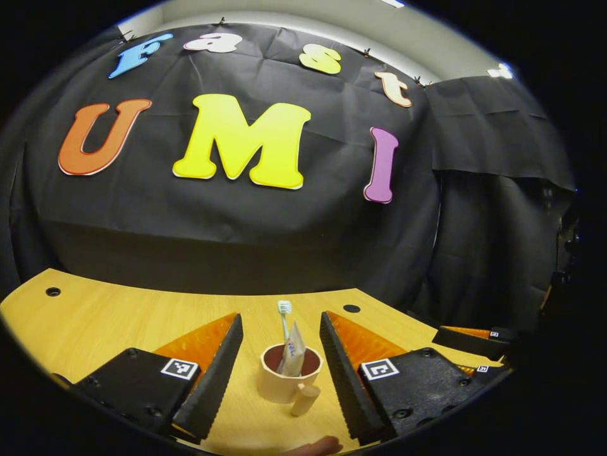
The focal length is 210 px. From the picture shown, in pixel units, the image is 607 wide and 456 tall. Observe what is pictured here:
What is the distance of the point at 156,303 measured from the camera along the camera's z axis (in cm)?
33.5

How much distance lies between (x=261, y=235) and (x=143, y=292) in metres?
0.351

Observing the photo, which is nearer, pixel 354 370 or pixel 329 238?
pixel 354 370

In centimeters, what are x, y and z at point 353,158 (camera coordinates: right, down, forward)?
(16.0, -24.8, 59.4)

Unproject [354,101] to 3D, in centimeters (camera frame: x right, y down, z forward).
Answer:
(20.4, -54.3, 60.9)

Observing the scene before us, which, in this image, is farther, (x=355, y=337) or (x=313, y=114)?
(x=313, y=114)

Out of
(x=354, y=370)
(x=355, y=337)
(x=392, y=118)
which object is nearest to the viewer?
(x=354, y=370)

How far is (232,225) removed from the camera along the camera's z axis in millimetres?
462

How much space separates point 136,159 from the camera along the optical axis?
1.099ft

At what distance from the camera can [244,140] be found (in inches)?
18.00

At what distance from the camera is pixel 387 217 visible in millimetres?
660

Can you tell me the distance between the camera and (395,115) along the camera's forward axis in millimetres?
673

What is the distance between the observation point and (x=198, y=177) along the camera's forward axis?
41.9 centimetres

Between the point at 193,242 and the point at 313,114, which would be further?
the point at 313,114

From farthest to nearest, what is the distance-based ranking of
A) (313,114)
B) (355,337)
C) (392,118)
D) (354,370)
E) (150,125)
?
1. (392,118)
2. (313,114)
3. (150,125)
4. (355,337)
5. (354,370)

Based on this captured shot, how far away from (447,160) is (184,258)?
1087 millimetres

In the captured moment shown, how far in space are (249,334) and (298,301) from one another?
8.24 inches

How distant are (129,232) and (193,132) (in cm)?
32.0

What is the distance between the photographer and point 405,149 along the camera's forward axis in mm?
684

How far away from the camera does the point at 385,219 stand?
0.657m

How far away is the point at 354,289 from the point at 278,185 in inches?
18.04

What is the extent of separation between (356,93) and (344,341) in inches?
34.32

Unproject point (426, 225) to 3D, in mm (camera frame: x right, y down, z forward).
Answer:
(525, -15, 750)
